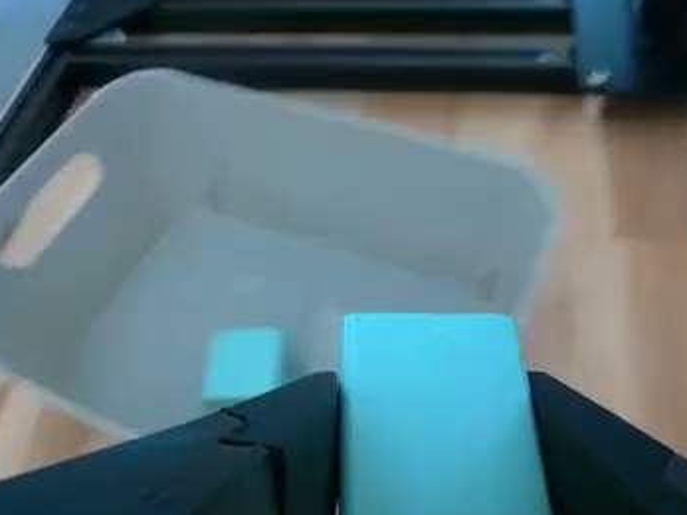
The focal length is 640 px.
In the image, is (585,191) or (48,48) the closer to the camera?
(585,191)

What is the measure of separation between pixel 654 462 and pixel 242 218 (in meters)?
0.276

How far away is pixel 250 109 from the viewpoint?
0.273 m

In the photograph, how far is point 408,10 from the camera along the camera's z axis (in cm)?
39.4

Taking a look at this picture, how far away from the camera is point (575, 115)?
1.154ft

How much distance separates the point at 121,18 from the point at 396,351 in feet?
1.265

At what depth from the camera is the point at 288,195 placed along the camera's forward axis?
0.996ft

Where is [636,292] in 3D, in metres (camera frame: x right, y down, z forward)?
(0.131, 0.016, 0.281)

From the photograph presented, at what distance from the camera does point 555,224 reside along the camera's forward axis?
206 millimetres

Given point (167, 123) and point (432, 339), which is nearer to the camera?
point (432, 339)

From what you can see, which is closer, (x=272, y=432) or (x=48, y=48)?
(x=272, y=432)

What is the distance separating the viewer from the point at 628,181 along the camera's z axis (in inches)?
12.61

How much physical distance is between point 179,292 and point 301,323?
6.4 centimetres

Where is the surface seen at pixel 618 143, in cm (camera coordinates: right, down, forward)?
(14.5, -6.0, 33.6)

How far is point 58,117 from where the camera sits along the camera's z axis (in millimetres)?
395

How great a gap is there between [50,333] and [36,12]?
2.182m

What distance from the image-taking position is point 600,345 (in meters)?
0.268

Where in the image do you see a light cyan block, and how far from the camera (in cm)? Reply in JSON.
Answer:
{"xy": [440, 428], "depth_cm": 9.4}
